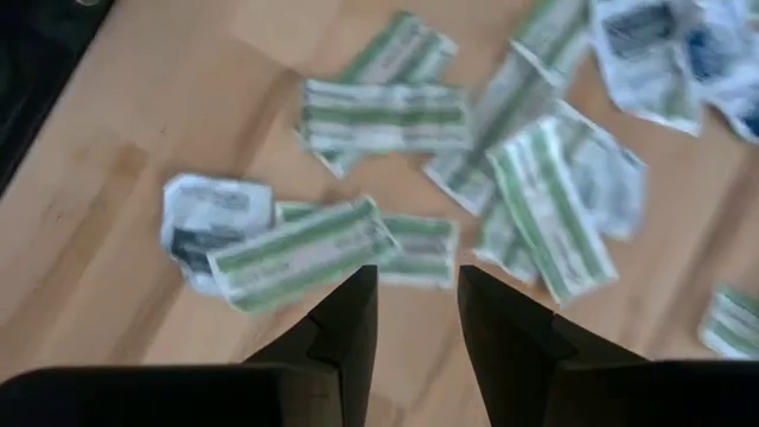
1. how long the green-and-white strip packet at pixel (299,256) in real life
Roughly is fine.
8 centimetres
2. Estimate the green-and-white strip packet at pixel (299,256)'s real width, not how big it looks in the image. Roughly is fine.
3 centimetres
